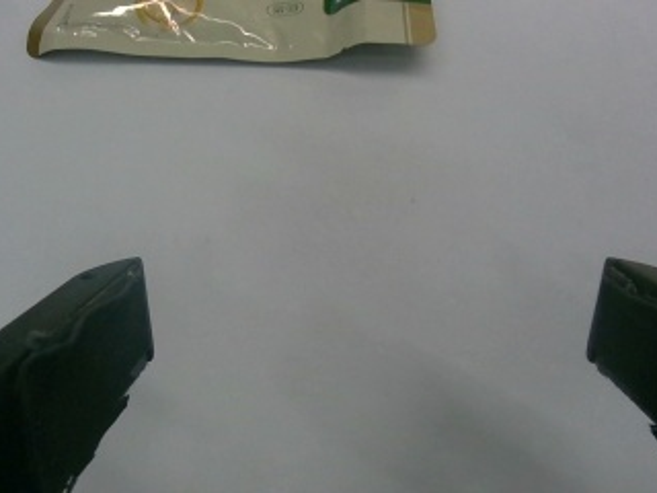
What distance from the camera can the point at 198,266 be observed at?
150mm

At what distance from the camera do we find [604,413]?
0.13m

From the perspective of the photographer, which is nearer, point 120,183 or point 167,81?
point 120,183

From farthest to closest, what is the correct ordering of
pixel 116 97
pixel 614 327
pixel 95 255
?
pixel 116 97
pixel 95 255
pixel 614 327

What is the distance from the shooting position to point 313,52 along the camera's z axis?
19.5 cm

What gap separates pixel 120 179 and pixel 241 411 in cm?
9.7

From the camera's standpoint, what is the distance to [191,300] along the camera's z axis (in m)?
0.14

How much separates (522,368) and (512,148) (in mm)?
87

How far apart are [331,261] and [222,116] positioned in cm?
7.9

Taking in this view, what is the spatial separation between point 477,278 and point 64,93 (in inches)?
7.13

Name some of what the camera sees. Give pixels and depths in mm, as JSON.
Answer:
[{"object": "pouch", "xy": [235, 25], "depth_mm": 199}]

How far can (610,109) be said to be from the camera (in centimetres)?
18.8

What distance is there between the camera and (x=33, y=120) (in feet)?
0.59

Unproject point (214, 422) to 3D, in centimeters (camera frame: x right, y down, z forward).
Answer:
(-3.2, 5.0, 12.7)

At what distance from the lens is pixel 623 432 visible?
128 millimetres

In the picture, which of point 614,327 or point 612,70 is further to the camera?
point 612,70

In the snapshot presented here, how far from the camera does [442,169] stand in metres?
0.17

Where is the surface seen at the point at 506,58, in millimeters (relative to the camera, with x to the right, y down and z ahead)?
(81, -86, 202)
